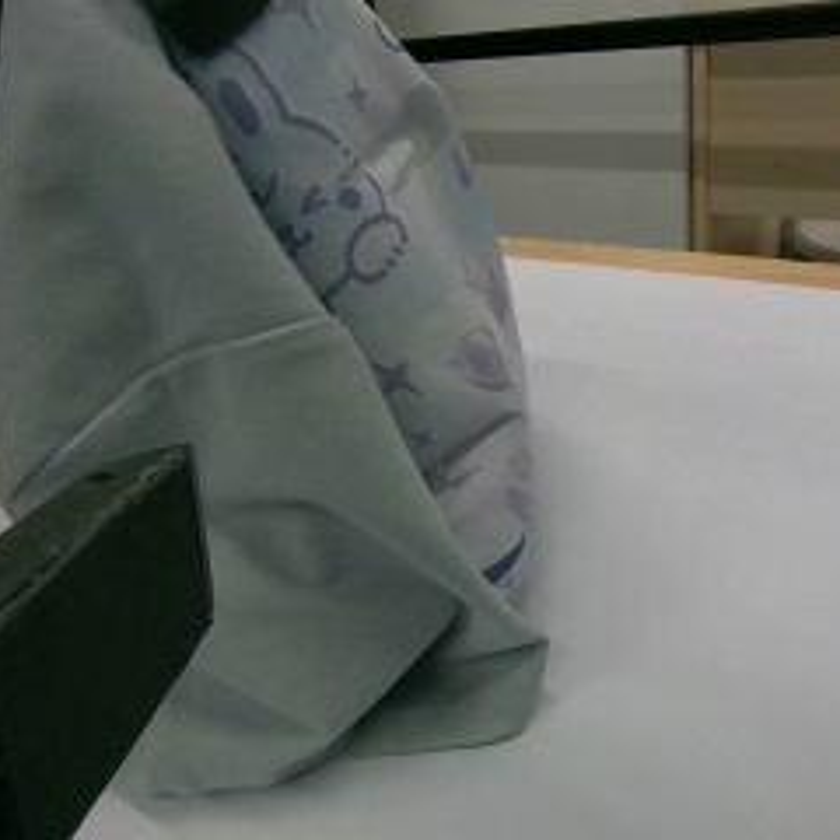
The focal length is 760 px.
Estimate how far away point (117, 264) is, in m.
0.174
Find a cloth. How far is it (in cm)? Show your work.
Location: (246, 306)
Edge pixels: (230, 48), (285, 774)
Apparent size = sqrt((285 - 230)^2 + (774 - 48)^2) = 728 px
Actual size ≈ 18.6 cm
Depth = focal length * actual size / apparent size = 760 * 18.6 / 728 = 19.4 cm
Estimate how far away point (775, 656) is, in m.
0.221
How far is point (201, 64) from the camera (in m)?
0.185
